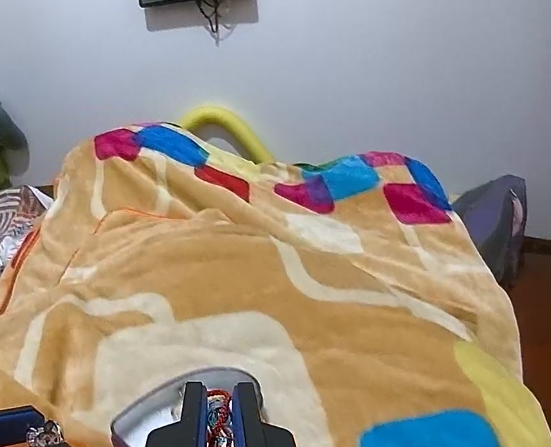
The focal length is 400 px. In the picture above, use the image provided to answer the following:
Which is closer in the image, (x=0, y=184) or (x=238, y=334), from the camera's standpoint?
(x=238, y=334)

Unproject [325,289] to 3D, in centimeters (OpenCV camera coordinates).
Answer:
(4.6, 5.9, 36.2)

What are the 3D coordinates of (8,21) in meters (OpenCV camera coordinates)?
(-1.091, -0.968, 1.288)

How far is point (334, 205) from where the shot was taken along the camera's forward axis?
73.9 centimetres

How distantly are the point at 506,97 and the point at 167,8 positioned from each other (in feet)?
4.256

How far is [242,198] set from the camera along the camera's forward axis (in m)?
0.636

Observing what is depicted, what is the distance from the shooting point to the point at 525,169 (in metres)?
1.421

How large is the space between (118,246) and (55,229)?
175 millimetres

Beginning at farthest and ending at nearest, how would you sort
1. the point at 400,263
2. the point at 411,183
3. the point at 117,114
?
the point at 117,114 → the point at 411,183 → the point at 400,263

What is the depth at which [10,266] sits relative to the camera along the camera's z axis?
0.575m

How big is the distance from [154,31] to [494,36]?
125.8cm

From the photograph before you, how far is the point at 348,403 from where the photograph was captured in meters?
0.255

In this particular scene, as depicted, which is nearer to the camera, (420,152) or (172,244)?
(172,244)

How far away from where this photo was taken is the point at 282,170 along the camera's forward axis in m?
0.870

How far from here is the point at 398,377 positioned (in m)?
0.271

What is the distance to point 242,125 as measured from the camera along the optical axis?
1.462 meters

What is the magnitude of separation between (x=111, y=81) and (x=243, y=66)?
53.0 cm

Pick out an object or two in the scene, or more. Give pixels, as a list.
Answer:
- red cord bracelet [217, 431]
